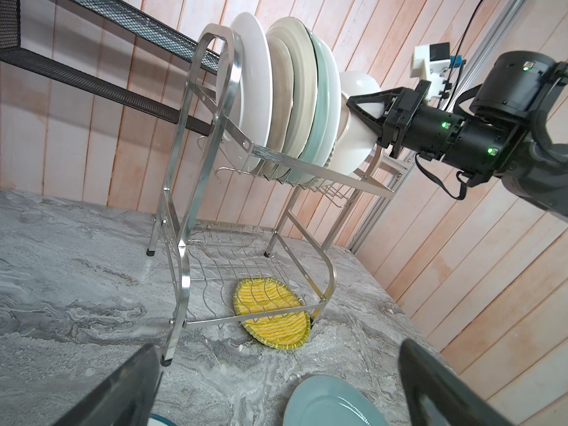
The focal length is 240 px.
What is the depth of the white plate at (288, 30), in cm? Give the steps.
Real span ≈ 15.3 cm
Opposite edges: (288, 17), (304, 147)
Span in pixels = sqrt((304 - 288)^2 + (147 - 17)^2) = 131 px
Depth = focal length * real span / span in pixels = 240 * 15.3 / 131 = 28.0 cm
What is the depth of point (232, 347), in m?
0.429
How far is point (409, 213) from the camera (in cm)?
92.0
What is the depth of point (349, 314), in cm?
65.7
